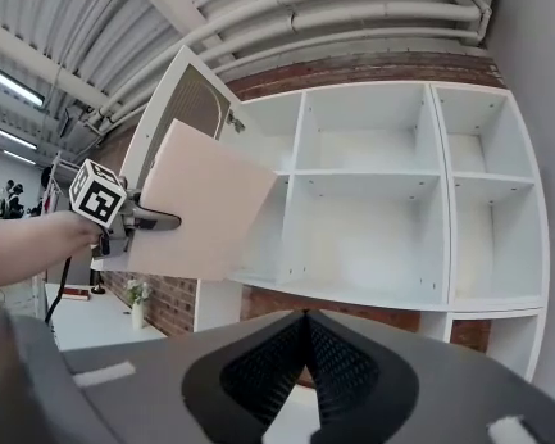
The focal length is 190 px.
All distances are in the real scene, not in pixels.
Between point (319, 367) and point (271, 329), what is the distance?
3.2 centimetres

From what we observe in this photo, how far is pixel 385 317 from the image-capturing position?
608 millimetres

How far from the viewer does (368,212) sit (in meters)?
0.643

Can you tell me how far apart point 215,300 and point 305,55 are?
1432mm

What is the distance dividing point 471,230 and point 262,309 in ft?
2.944

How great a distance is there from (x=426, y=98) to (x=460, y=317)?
60.9cm

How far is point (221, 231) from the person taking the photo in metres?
0.446

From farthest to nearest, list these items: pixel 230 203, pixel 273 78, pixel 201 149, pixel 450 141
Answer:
pixel 273 78, pixel 450 141, pixel 230 203, pixel 201 149

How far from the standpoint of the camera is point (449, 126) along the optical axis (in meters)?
0.503

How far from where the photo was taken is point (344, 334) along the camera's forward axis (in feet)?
0.229

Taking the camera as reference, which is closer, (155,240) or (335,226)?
(155,240)

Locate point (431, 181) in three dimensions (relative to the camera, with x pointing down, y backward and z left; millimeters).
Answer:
(-105, -398, -394)

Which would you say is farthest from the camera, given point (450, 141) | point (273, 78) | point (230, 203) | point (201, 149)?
point (273, 78)

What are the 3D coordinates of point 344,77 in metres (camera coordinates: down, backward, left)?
(-0.806, -0.875, -0.344)

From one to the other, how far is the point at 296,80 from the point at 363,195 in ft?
2.938

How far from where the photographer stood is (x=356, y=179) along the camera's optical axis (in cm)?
48.7

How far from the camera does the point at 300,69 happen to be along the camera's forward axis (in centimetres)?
102.2

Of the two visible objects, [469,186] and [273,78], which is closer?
[469,186]

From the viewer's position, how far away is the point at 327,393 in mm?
71

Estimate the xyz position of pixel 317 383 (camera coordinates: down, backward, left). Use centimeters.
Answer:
(8.2, -8.1, -1.7)

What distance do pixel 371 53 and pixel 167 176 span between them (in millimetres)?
1276

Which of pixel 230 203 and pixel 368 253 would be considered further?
pixel 368 253

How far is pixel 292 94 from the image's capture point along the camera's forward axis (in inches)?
23.88
